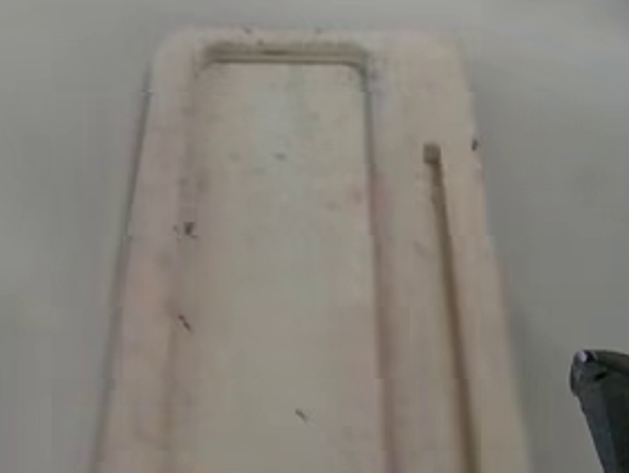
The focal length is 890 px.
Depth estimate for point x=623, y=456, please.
0.096m

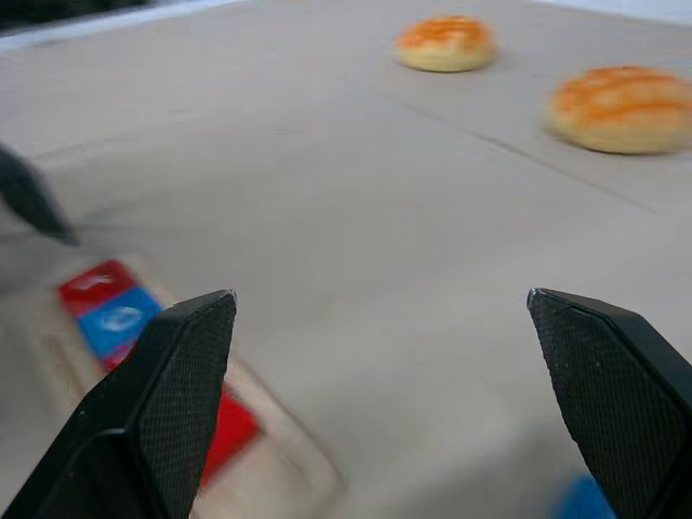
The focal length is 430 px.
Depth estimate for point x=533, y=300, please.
0.103m

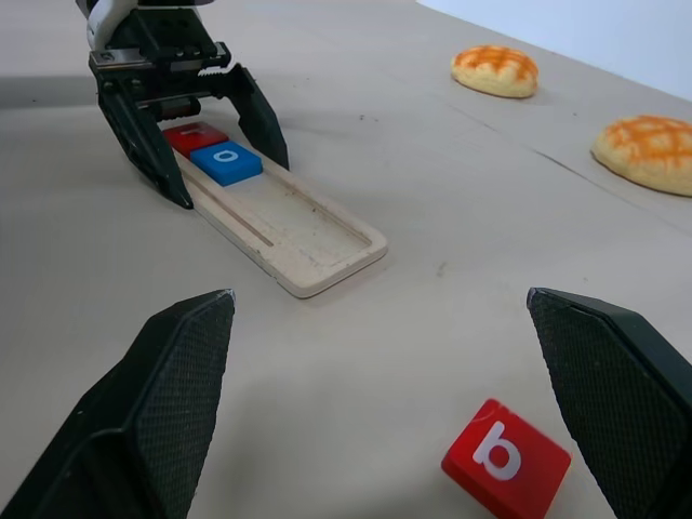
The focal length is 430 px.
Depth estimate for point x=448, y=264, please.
0.224m

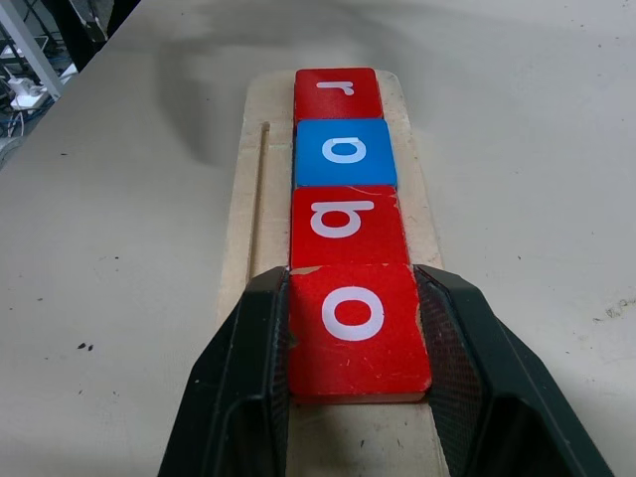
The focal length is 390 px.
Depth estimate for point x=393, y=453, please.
0.082m

